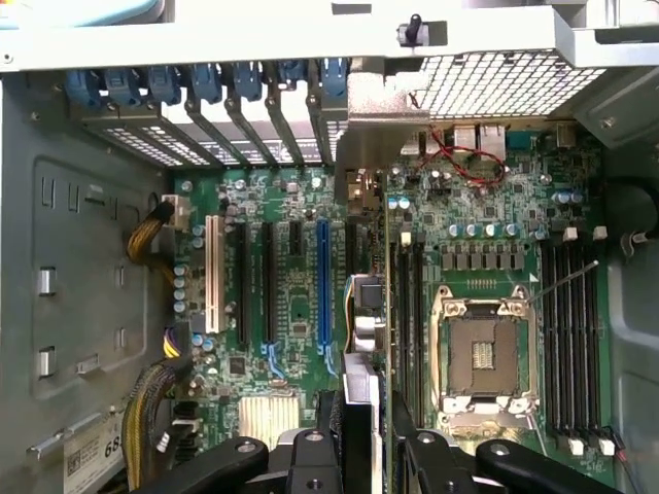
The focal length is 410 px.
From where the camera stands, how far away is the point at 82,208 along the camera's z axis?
0.722 feet

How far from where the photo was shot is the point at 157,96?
194 millimetres

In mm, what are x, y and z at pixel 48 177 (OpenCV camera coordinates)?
(-136, -36, 194)

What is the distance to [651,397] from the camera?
0.254 m

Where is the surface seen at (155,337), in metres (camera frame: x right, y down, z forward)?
(-0.126, 0.062, 0.296)

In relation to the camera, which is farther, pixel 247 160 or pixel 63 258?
pixel 247 160

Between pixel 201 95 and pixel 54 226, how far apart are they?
0.098 meters

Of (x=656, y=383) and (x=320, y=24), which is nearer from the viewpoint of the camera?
(x=320, y=24)

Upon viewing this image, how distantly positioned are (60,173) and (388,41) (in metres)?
0.170

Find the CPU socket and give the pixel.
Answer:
(483, 355)

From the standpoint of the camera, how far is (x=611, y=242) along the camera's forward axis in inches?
11.42

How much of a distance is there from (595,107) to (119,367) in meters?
0.326

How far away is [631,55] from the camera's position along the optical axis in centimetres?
16.6

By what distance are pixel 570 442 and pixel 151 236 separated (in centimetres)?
31.1

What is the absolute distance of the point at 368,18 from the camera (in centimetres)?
15.7

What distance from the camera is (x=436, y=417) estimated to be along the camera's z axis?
0.296 metres

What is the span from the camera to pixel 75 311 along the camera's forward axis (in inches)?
8.36

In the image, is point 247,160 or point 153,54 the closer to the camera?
point 153,54
